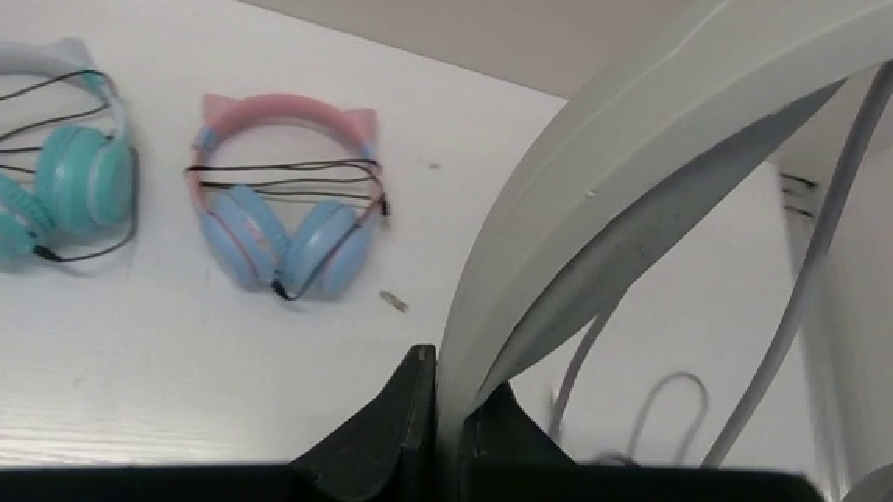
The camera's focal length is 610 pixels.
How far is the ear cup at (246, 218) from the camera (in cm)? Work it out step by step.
Real span ≈ 7.8 cm
Opposite edges: (229, 189), (276, 268)
Apparent span = √((276 - 229)² + (268 - 189)²) = 92 px
Distance = focal length · real span / apparent span = 610 · 7.8 / 92 = 51.7 cm
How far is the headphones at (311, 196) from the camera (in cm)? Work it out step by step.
Real span ≈ 17.2 cm
Opposite edges: (190, 196), (385, 196)
Apparent span = 385 - 190 = 195 px
Distance = focal length · real span / apparent span = 610 · 17.2 / 195 = 53.8 cm
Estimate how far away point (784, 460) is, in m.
0.738
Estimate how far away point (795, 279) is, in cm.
85.4
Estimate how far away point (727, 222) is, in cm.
82.4
